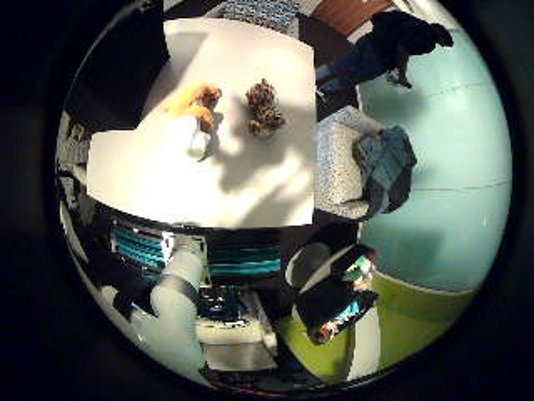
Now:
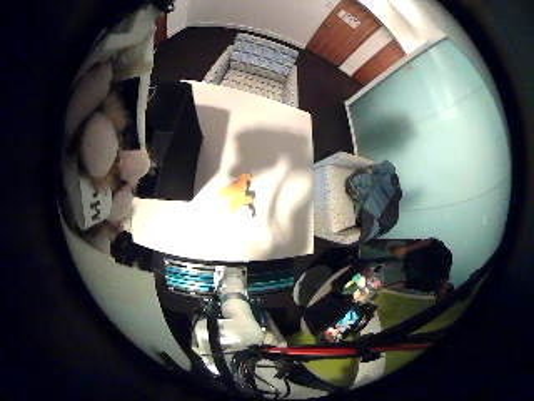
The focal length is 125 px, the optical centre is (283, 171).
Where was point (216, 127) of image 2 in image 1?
[186, 47]
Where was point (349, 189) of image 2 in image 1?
[357, 153]
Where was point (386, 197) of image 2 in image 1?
[398, 166]
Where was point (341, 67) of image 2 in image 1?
[349, 38]
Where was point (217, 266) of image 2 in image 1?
[164, 232]
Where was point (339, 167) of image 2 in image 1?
[346, 127]
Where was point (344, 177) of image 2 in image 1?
[351, 139]
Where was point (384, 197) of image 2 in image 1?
[396, 166]
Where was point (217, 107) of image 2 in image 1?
[194, 31]
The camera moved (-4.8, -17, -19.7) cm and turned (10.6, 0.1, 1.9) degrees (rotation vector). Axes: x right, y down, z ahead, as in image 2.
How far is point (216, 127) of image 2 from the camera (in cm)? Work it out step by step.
Same point in image 1: (186, 47)
Lens distortion: too large to triangulate
Estimated depth ≈ 49.9 cm
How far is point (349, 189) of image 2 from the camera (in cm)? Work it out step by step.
Same point in image 1: (357, 153)
Lens distortion: too large to triangulate
Estimated depth ≈ 112.7 cm
